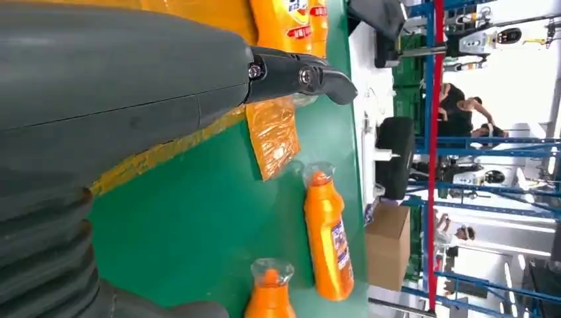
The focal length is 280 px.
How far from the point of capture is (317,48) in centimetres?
41.9

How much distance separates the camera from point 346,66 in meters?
0.725

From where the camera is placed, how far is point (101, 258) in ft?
0.793

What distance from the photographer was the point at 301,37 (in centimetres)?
38.4

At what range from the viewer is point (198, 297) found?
1.105ft
